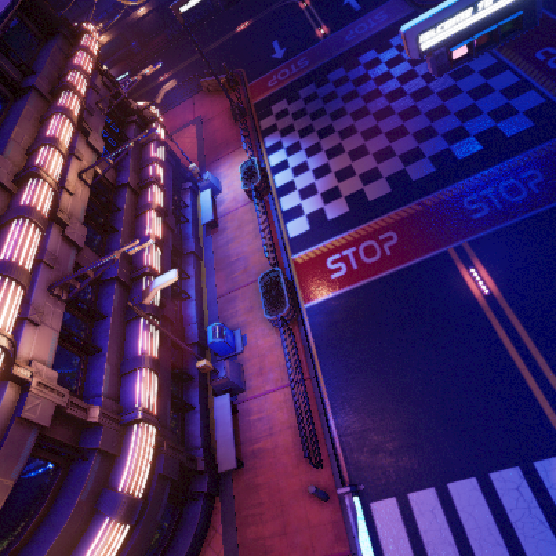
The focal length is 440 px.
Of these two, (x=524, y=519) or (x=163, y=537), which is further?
(x=163, y=537)

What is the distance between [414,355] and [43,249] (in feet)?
37.0

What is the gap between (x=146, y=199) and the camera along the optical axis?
55.9ft

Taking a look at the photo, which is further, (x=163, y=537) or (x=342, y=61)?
(x=342, y=61)

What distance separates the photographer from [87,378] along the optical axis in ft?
38.1

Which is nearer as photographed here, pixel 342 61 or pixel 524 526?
pixel 524 526

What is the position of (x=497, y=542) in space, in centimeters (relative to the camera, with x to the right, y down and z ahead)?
(499, 610, 1099)

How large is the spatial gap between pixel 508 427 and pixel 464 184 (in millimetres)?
8843

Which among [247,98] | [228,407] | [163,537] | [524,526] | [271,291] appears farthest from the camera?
[247,98]

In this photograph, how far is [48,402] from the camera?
9.22 m

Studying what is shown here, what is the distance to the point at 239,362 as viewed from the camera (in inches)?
657

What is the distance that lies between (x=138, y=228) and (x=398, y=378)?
10.4m

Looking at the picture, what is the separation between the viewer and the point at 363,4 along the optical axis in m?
28.1

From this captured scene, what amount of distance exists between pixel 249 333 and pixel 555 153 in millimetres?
12545

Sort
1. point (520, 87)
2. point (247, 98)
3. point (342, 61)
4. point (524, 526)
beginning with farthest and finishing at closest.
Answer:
point (247, 98) → point (342, 61) → point (520, 87) → point (524, 526)

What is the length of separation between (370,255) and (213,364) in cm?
712

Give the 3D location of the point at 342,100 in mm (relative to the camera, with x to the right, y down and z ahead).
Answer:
(3315, -9453, 23391)

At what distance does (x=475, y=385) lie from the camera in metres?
13.0

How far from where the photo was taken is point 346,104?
2303 centimetres

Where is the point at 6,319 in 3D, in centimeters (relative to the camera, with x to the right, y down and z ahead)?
(-539, 81, 829)

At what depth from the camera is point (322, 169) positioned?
21.0m

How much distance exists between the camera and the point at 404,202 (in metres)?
17.8

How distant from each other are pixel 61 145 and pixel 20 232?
3847mm
